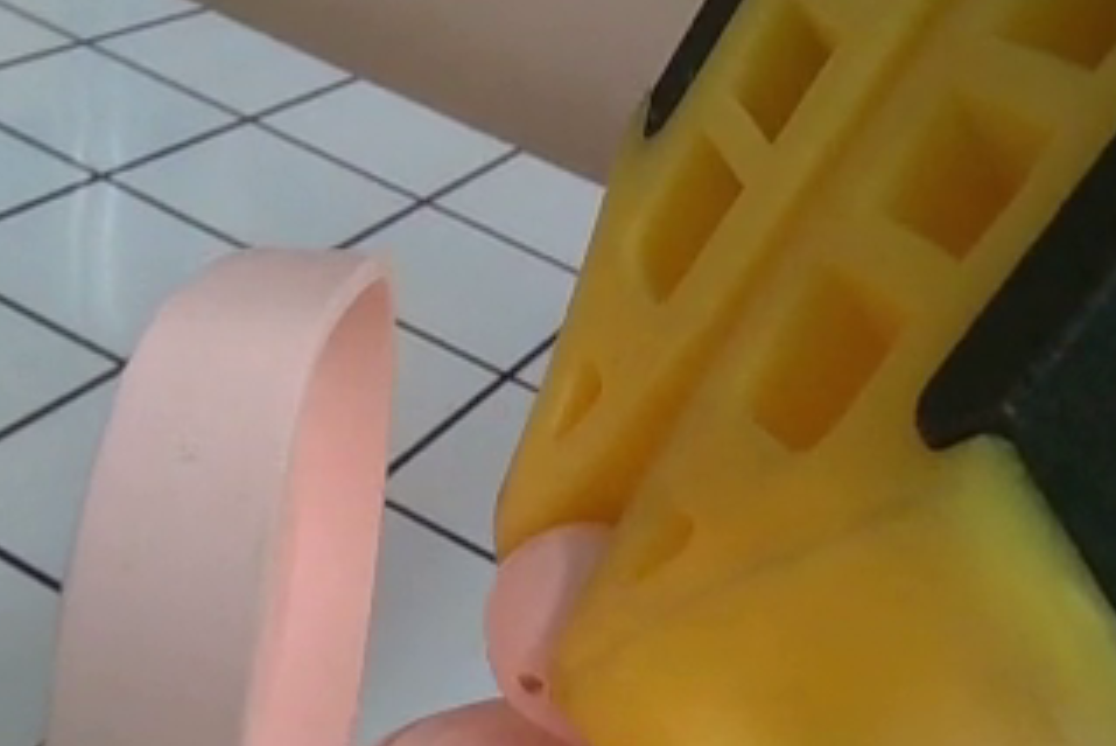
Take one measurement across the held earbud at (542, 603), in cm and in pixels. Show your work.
Physical size ≈ 1.3 cm
Edges: (533, 722), (548, 534)
Size in the image = √((548 - 533)² + (722 - 534)²) = 189 px
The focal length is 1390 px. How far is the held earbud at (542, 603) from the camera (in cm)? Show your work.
Depth = focal length × physical size / size in the image = 1390 × 1.3 / 189 = 9.6 cm
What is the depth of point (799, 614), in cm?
7.9
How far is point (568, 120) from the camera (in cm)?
75.8
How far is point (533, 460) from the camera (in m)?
0.103
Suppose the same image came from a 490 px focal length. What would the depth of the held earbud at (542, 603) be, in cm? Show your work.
Depth = focal length × physical size / size in the image = 490 × 1.3 / 189 = 3.4 cm
